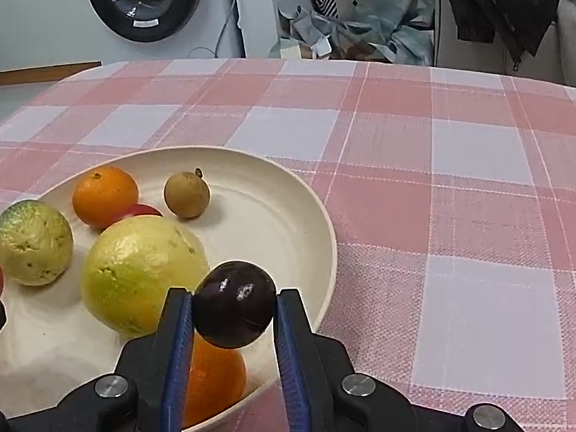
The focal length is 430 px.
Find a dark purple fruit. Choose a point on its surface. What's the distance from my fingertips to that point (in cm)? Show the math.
Where the fingertips would meet: pixel (234, 317), depth ~ 12.9 cm
Dark purple fruit: pixel (235, 303), depth ~ 11.2 cm
Ahead = object depth - fingertip depth = 11.2 - 12.9 = -1.7 cm
Right of the fingertips ~ 0.0 cm
Down from the fingertips ~ -0.8 cm
Straight-line distance = sqrt(ahead**2 + right**2 + down**2) = sqrt((-1.7)**2 + 0.0**2 + (-0.8)**2) = 1.9 cm
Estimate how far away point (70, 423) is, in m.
0.067
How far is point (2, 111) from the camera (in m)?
1.834
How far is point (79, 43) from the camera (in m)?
1.784
